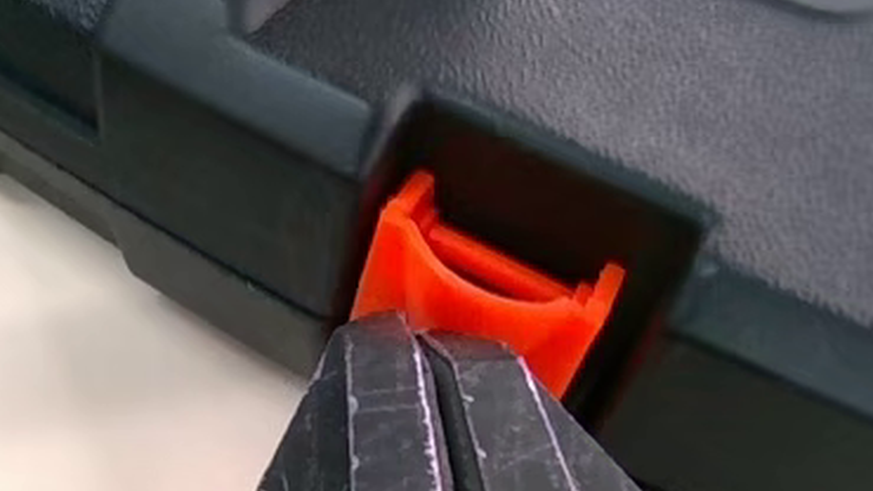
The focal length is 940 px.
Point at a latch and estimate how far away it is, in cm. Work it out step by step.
Position in the image: (480, 298)
Edges: (371, 237), (602, 328)
Span in the image = sqrt((602 - 371)**2 + (328 - 237)**2) = 248 px
Actual span ~ 2.8 cm
Distance from the camera = focal length * actual span / span in the image = 940 * 2.8 / 248 = 10.6 cm
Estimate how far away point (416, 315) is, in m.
0.107
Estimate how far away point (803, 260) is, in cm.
9.7
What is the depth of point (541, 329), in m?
0.100
